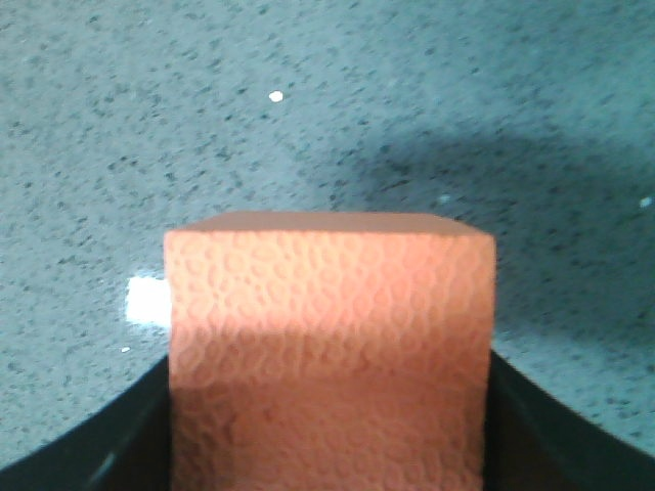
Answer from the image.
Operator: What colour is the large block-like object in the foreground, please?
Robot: Orange, or salmon pink.
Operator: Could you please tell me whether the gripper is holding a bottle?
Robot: No, there is no bottle in view.
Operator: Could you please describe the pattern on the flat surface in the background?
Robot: The surface is covered in many small, pale speckles.
Operator: How far back from the cube at pixel (328, 348) is the point at (216, 67) along the optical axis? In centimeters, please. Use a full sentence.
Robot: The difference in camera distance, the point at (216, 67) minus the cube at pixel (328, 348), is 12.2 cm.
Operator: Hey, which is nearer the camera, the point at (98, 420) or the point at (276, 104)? Use a full sentence.
Robot: Comparing the point at (98, 420) and the point at (276, 104), the smaller distance from the camera belongs to the point at (98, 420).
Operator: Of the point at (158, 450) and the point at (635, 350), which one is farther from the camera? Use a full sentence.
Robot: Comparing the point at (158, 450) and the point at (635, 350), the more distant object is the point at (635, 350).
